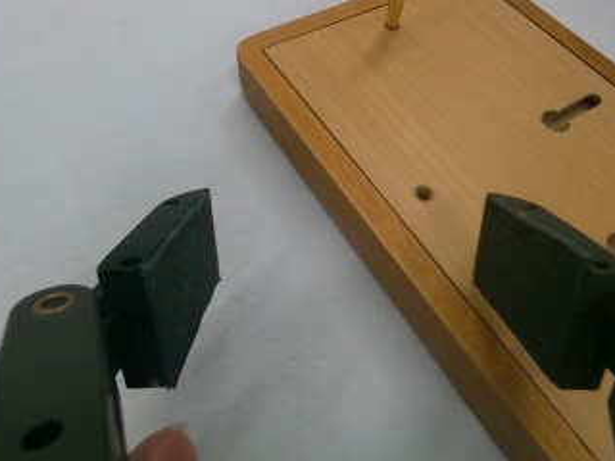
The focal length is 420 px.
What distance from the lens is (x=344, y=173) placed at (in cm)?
12.8

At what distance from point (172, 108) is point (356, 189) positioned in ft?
0.273

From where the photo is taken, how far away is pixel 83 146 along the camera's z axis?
5.94 inches

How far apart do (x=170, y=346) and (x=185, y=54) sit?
0.452 feet

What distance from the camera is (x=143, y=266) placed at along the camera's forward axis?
73 millimetres

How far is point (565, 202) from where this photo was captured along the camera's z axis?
0.120 m

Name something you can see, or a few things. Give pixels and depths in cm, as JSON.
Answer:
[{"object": "board", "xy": [491, 145], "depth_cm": 13.4}]

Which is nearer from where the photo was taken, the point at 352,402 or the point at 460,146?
the point at 352,402

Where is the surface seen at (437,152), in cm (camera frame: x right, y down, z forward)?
(4.2, -2.5, 13.2)

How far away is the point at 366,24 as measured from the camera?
0.530ft

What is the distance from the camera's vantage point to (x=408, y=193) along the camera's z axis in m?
0.125

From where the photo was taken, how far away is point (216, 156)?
151mm

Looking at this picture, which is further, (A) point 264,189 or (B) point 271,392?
(A) point 264,189

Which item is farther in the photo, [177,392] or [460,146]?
[460,146]

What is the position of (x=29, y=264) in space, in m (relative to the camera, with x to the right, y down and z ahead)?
(-0.085, 0.010, 0.129)

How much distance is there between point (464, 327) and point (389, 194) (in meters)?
0.043

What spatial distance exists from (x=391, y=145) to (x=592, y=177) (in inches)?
2.54

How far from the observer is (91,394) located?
54mm
